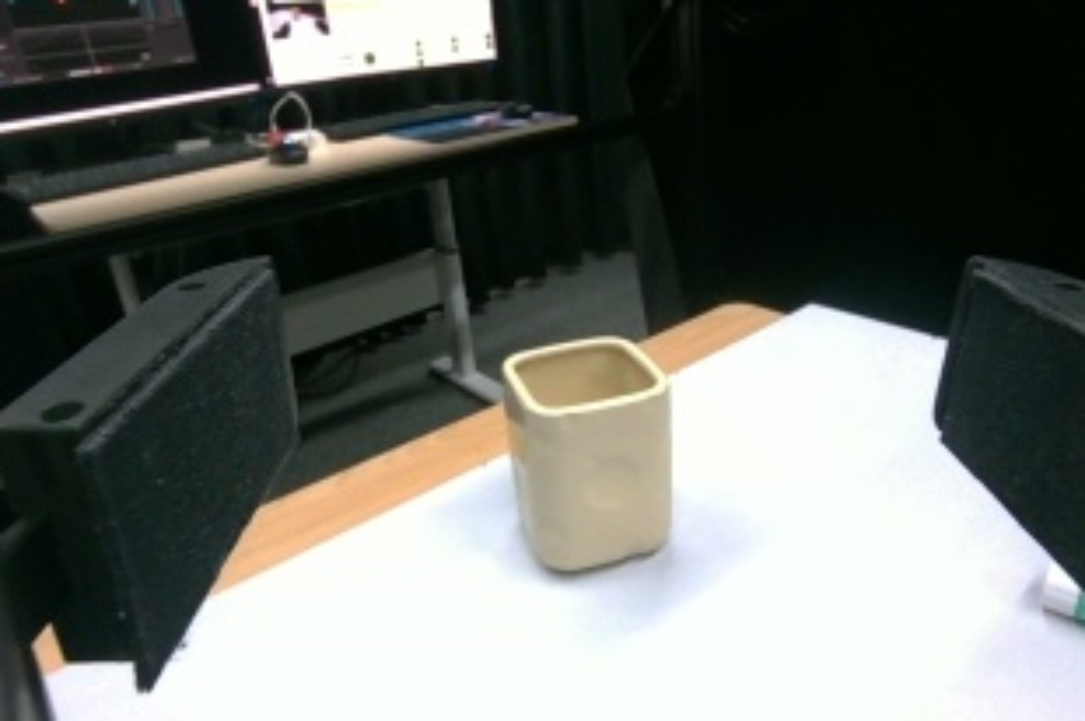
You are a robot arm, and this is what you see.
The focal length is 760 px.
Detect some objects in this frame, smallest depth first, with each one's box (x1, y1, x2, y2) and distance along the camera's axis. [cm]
- beige square cup: [504, 336, 672, 570], 38.8 cm
- wooden top desk: [35, 304, 780, 672], 52.8 cm
- black keyboard: [0, 144, 266, 206], 129.9 cm
- wooden top desk: [32, 112, 578, 234], 135.6 cm
- black keyboard: [318, 102, 508, 140], 180.4 cm

